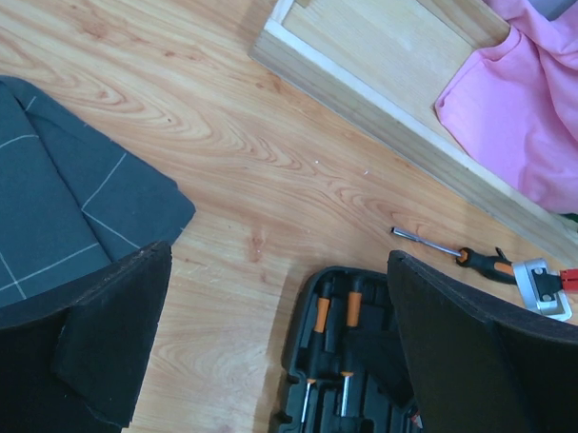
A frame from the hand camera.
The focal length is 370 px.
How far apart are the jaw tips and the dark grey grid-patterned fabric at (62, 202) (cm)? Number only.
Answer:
22.5
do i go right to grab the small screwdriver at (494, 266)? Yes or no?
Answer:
yes
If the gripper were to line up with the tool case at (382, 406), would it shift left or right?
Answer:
right
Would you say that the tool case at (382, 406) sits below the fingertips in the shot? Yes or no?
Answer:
yes
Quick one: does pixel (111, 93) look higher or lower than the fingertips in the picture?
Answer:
higher
